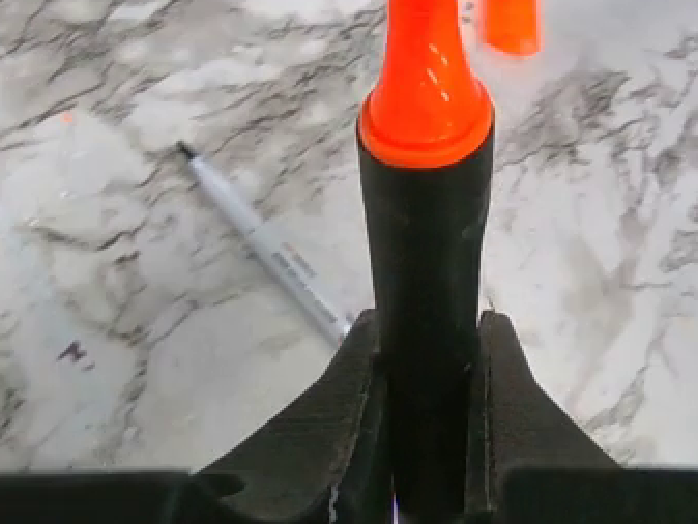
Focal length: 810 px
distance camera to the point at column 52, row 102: 25.2 centimeters
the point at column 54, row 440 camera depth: 23.8 centimeters
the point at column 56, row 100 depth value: 25.3 centimeters
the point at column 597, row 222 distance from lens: 36.8 centimeters
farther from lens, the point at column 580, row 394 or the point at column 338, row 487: the point at column 580, row 394
